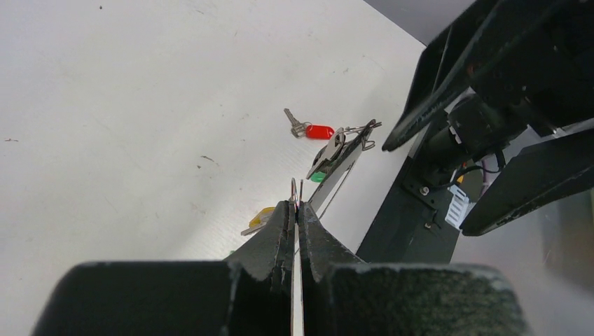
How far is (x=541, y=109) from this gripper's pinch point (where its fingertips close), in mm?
155

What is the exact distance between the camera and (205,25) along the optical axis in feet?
1.555

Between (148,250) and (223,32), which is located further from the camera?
(223,32)

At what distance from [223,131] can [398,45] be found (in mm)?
398

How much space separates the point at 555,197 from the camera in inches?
5.63

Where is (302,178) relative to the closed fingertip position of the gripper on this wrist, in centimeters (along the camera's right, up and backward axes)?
(0.4, 0.9, -26.9)

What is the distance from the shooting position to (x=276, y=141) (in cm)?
42.9

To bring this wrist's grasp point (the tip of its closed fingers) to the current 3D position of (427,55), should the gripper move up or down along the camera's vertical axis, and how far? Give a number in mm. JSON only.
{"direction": "up", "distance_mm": 87}

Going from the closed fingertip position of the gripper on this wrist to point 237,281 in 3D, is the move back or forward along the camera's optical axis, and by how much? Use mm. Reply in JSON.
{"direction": "back", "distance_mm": 115}

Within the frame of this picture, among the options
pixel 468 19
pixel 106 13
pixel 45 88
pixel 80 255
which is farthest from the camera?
pixel 106 13

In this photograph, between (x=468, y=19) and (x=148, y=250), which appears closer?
(x=468, y=19)

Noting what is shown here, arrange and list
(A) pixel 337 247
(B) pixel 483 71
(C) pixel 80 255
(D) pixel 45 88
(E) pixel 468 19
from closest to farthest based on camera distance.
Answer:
1. (A) pixel 337 247
2. (B) pixel 483 71
3. (E) pixel 468 19
4. (C) pixel 80 255
5. (D) pixel 45 88

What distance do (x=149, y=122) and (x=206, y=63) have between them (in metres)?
0.128

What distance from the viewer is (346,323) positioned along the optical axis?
3.0cm

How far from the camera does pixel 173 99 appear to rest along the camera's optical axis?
16.03 inches

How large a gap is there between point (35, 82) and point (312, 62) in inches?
14.84

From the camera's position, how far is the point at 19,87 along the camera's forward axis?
35.6 cm

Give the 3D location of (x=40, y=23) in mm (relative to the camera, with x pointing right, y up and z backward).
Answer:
(-343, 195, -396)

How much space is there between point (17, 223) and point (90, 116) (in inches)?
5.45

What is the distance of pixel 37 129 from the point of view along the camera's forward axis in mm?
343

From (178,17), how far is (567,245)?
0.744 m

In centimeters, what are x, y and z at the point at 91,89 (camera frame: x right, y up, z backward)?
(-26.5, 10.3, -38.0)

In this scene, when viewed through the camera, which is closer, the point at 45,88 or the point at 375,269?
the point at 375,269

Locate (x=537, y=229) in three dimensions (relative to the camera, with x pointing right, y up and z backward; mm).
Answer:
(404, -99, -512)

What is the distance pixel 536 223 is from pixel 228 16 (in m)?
0.629

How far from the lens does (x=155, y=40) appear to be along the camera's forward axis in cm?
43.6

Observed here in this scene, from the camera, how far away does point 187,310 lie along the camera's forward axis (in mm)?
31
